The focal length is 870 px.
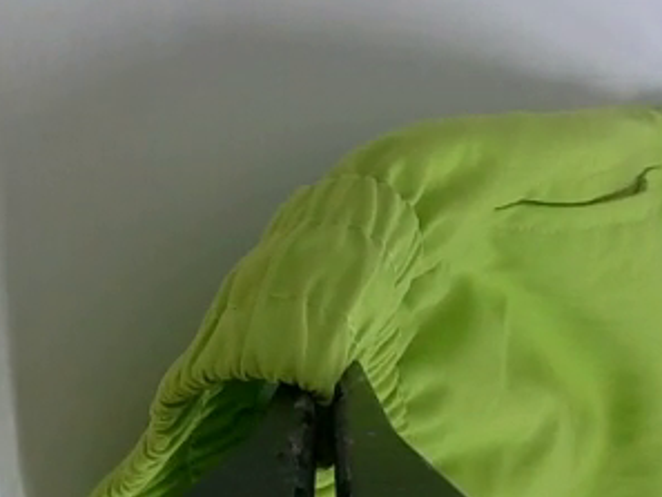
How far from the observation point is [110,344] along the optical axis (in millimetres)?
201

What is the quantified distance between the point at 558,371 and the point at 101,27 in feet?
0.667

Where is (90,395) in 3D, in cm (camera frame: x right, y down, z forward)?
(-5.5, 3.3, 19.9)

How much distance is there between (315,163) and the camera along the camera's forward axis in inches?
9.40

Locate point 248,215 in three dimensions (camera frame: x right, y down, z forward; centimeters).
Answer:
(-2.1, -0.9, 22.4)

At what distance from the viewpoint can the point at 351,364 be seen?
0.434 feet

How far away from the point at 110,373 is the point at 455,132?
0.114 m

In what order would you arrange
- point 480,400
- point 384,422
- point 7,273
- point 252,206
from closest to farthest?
point 384,422 < point 7,273 < point 252,206 < point 480,400

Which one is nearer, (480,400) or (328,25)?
(328,25)

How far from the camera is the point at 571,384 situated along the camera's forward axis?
32.3 cm

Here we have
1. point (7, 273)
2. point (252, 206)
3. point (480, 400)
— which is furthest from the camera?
point (480, 400)

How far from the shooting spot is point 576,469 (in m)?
0.330

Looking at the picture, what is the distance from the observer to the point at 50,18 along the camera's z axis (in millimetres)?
180

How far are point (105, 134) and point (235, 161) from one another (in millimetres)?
37

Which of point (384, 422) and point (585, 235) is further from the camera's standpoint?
point (585, 235)

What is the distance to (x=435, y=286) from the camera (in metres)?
0.255

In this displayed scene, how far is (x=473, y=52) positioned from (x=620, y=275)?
11.2 cm

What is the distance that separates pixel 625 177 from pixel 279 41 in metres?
0.162

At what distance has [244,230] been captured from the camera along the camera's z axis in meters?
0.224

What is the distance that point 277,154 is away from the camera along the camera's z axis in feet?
0.749

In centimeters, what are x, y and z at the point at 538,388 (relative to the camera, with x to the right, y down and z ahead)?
(7.3, 4.9, 30.4)

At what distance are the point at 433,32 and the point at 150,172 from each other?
0.109 metres

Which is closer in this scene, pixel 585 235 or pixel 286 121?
pixel 286 121
